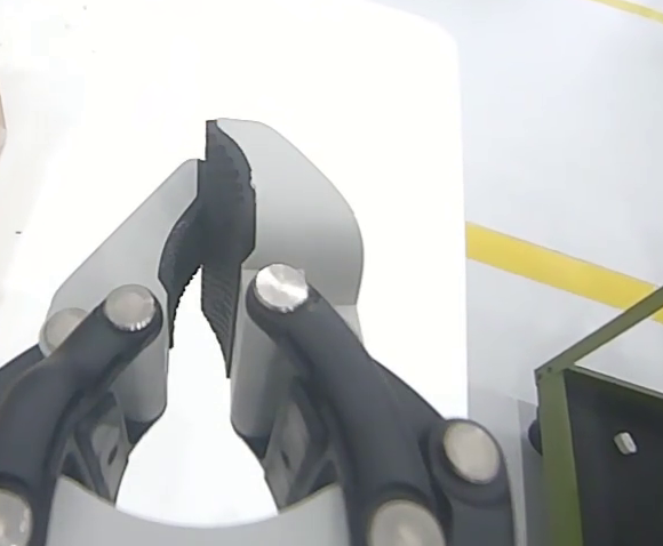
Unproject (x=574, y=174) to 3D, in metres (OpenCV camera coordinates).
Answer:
(0.636, -0.265, 1.575)

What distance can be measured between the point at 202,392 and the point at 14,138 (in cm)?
22.1

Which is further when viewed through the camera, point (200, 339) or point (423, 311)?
point (423, 311)

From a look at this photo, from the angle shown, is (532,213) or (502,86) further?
(502,86)

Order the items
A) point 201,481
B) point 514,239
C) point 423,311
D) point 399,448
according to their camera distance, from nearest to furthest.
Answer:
point 399,448 → point 201,481 → point 423,311 → point 514,239

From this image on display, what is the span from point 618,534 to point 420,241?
700 millimetres

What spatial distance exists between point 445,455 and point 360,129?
40.5cm

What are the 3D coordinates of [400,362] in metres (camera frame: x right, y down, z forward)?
(0.038, 0.053, 0.359)

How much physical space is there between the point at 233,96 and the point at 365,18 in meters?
0.199

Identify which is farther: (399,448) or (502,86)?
(502,86)

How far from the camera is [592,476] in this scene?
3.055 feet

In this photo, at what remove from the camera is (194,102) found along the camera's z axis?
418mm

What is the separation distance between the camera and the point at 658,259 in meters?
1.494

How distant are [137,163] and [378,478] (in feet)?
1.141

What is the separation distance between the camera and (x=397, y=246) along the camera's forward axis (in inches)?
15.93

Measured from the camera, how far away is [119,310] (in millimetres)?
82

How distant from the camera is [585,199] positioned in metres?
1.532

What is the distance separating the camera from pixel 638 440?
99.9 cm

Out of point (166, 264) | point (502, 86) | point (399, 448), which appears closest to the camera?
point (399, 448)

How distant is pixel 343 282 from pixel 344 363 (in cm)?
2.2

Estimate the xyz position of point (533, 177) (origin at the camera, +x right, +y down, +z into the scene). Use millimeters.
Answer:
(511, -248, 1519)

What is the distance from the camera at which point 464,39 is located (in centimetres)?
179.8

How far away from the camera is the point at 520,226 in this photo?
1.404 m
